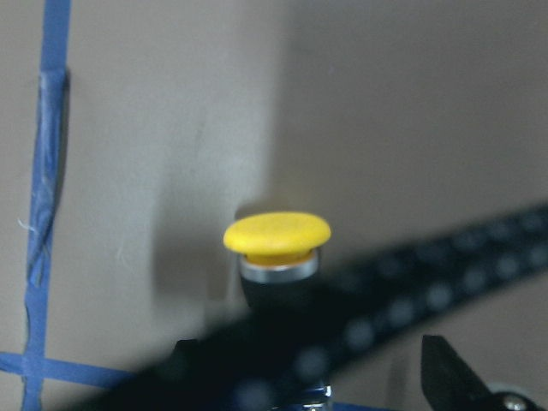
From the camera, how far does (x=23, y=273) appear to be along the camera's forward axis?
0.175 metres

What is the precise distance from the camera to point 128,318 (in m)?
0.179

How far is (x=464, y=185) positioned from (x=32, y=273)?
0.192m

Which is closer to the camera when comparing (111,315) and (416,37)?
(416,37)

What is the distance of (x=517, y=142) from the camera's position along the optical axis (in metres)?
0.165

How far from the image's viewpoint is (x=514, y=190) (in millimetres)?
169

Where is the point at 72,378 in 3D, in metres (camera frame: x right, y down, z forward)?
(-0.095, 0.080, 0.184)

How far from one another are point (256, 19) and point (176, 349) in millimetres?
128

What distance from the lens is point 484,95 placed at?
0.162m

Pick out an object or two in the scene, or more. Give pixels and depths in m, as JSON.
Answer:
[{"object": "cap", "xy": [276, 236], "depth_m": 0.141}]

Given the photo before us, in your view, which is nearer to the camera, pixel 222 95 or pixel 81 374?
pixel 222 95

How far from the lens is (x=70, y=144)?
0.165 m

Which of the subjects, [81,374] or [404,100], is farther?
[81,374]

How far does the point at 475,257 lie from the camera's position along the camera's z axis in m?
0.174

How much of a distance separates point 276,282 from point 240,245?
19 mm

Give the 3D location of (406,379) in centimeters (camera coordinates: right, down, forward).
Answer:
(6.0, 8.0, 18.5)

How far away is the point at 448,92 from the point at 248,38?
0.083 metres

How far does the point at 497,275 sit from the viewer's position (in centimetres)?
17.6
